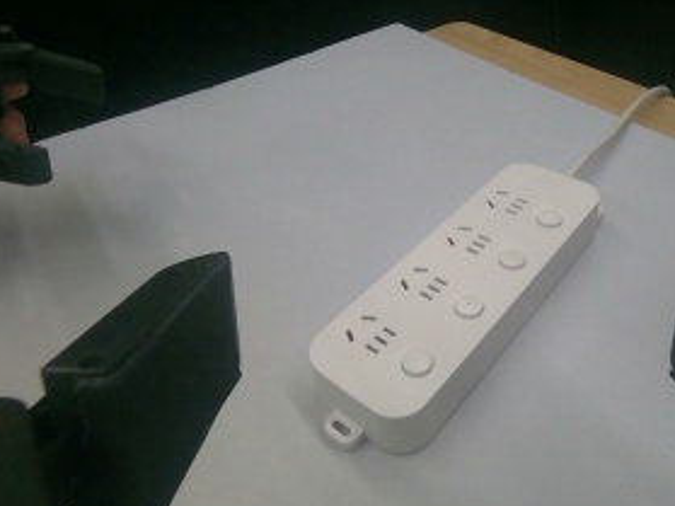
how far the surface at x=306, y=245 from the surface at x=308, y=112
A string stretched from the surface at x=306, y=245 to the surface at x=308, y=112 would measure 18.8 cm.

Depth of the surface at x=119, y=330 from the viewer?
The surface at x=119, y=330 appears at a camera distance of 7.2 cm.

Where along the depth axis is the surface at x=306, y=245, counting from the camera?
The surface at x=306, y=245 has a depth from the camera of 35.8 cm.

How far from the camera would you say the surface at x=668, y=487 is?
The camera sees the surface at x=668, y=487 at a depth of 20.8 cm.

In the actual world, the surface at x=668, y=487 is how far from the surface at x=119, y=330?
A string stretched from the surface at x=668, y=487 to the surface at x=119, y=330 would measure 23.4 cm.

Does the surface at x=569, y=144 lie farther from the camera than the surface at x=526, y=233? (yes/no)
yes

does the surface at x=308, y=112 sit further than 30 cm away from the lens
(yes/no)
yes

